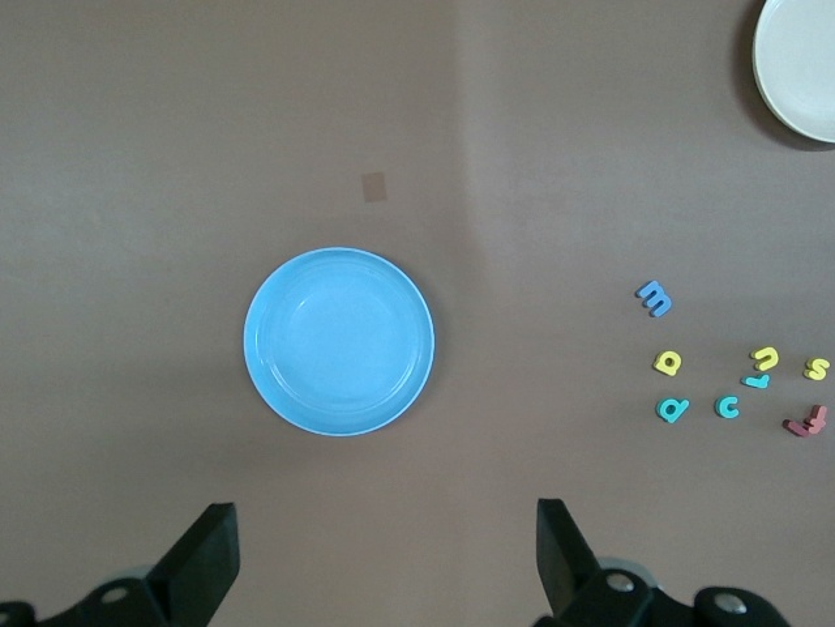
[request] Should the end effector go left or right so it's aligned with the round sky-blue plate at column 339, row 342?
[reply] Left
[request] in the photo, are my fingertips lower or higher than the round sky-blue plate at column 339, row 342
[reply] Lower
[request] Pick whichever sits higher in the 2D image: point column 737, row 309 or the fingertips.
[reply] Point column 737, row 309
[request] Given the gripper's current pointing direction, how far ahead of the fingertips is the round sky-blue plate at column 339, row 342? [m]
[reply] Around 0.382 m
